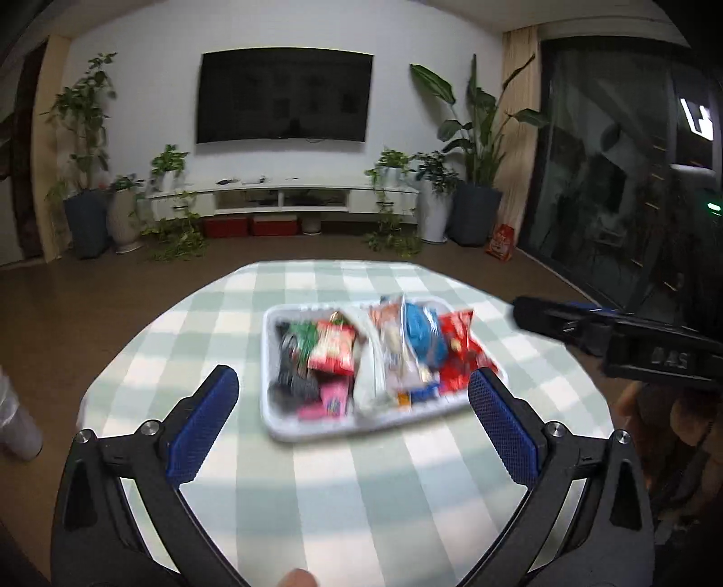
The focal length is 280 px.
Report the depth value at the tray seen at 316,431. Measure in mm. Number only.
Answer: 220
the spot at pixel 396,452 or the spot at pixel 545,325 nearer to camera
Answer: spot at pixel 545,325
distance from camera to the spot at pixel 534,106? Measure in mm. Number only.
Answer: 1760
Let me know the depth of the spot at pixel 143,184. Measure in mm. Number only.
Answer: 1601
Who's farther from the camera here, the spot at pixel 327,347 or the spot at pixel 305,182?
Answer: spot at pixel 305,182
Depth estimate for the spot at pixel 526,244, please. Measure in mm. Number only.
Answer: 2505
